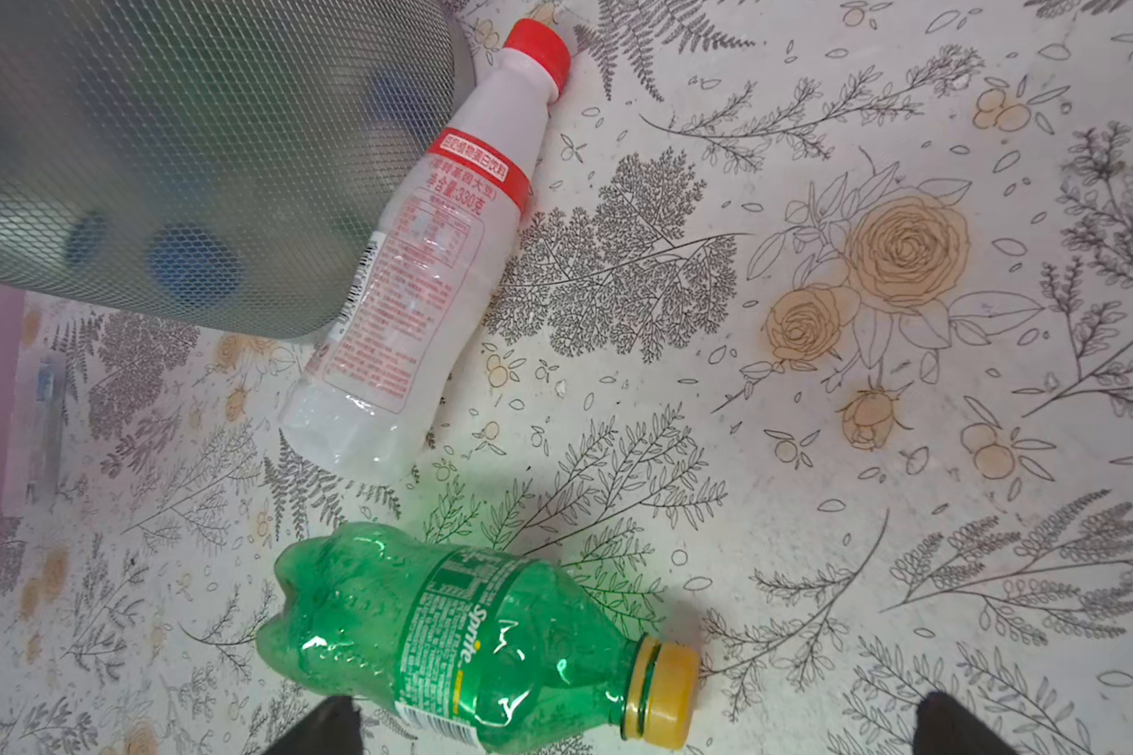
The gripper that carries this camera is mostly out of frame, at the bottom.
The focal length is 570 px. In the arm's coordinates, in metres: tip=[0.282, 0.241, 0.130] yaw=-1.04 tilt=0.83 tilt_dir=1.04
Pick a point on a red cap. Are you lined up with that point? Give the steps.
Red cap: pixel (532, 36)
Going straight down, the gripper lands at: (792, 635)
Offset right in the picture ≈ -0.095 m
Offset up in the picture ≈ 0.243 m
Picture right, in the arm's axes = (cos(yaw), sin(yaw)) = (cos(-1.04), sin(-1.04)) = (0.506, -0.862)
Picture up, in the arm's axes = (-sin(yaw), cos(yaw)) = (0.862, 0.506)
Move = offset right × picture right + offset up × picture up = -0.095 × (0.506, -0.862) + 0.243 × (0.862, 0.506) = (0.161, 0.205) m
Goal = tip + move = (0.282, 0.241) + (0.161, 0.205) = (0.443, 0.446) m
Length of the move = √(0.161² + 0.205²) = 0.261 m
Lined up (within 0.02 m)? 0.261 ≥ 0.02, so no
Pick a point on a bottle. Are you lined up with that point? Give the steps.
Bottle: pixel (470, 638)
Going straight down, the gripper lands at: (792, 635)
Offset right in the picture ≈ -0.091 m
Offset up in the picture ≈ 0.001 m
Picture right, in the arm's axes = (cos(yaw), sin(yaw)) = (cos(-1.04), sin(-1.04)) = (0.506, -0.862)
Picture up, in the arm's axes = (-sin(yaw), cos(yaw)) = (0.862, 0.506)
Move = offset right × picture right + offset up × picture up = -0.091 × (0.506, -0.862) + 0.001 × (0.862, 0.506) = (-0.045, 0.079) m
Goal = tip + move = (0.282, 0.241) + (-0.045, 0.079) = (0.237, 0.320) m
Length of the move = √((-0.045)² + 0.079²) = 0.091 m
Lined up (within 0.02 m)? 0.091 ≥ 0.02, so no
